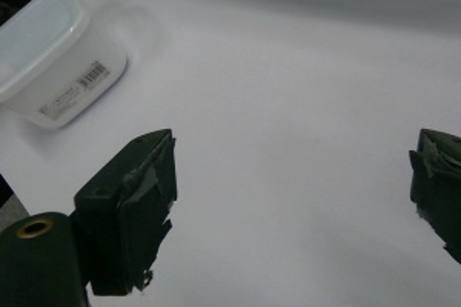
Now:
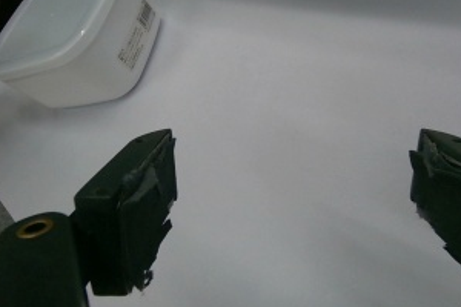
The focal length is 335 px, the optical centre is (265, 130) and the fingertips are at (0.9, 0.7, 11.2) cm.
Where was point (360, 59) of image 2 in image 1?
[370, 66]
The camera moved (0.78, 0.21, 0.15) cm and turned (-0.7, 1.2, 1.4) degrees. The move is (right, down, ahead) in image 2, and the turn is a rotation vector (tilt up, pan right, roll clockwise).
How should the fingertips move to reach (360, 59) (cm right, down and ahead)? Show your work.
Match in image 1: (370, 66)
Lens distortion: small
Without the rotation = (370, 66) rotated by (0.7, -1.2, -1.4) degrees = (361, 60)
Disparity in x = 361 - 360 = 1 px, too small to triangulate
Estimated depth: about 20.7 cm
Right of the camera = (x - centre x) * depth / focal length = (360 - 265) * 20.7 / 335 = 5.9 cm
Down from the camera = (y - centre y) * depth / focal length = (59 - 130) * 20.7 / 335 = -4.4 cm
From the fingertips = (right, down, depth) - fingertips = (5.9, -4.4, 20.7) - (0.9, 0.7, 11.2) = (5.0, -5.1, 9.5) cm
Between the fingers? no
